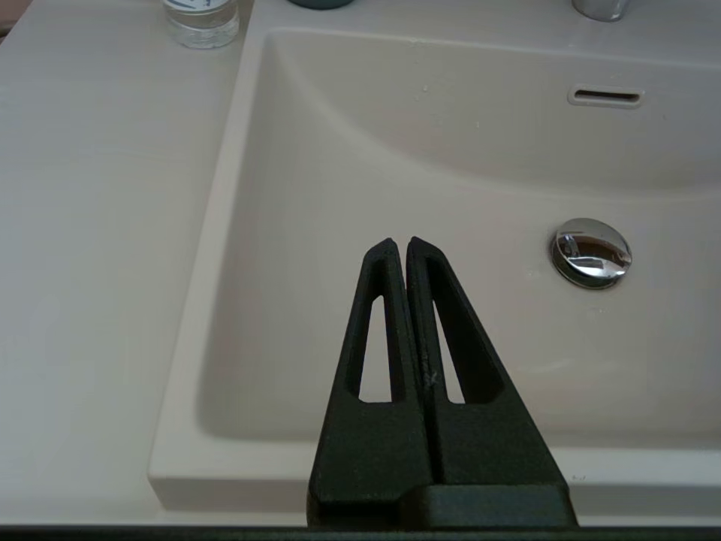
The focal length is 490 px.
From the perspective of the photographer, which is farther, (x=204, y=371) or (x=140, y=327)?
(x=140, y=327)

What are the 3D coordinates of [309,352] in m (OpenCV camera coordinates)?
(-0.035, 0.055, 0.327)

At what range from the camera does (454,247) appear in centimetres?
43.6

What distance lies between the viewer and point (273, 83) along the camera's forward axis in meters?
0.38

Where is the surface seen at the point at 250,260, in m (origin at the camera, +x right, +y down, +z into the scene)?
(-0.065, -0.006, 0.286)

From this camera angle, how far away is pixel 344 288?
1.221 ft

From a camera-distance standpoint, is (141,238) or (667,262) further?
(667,262)

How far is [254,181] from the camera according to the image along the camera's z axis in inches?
12.00

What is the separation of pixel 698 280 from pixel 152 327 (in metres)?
0.45

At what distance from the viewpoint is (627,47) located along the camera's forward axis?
420 millimetres

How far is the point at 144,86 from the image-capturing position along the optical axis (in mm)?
425

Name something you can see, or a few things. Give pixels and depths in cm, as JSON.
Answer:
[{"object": "drain plug", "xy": [589, 251], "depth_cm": 43.2}]

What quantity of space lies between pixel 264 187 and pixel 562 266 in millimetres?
271

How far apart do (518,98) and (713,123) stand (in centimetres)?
18.2

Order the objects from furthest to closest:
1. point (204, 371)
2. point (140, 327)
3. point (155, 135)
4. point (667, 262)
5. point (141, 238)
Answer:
1. point (667, 262)
2. point (155, 135)
3. point (141, 238)
4. point (140, 327)
5. point (204, 371)

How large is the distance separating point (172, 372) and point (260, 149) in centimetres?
17.0

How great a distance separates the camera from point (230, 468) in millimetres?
192

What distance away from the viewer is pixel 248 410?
0.27 meters
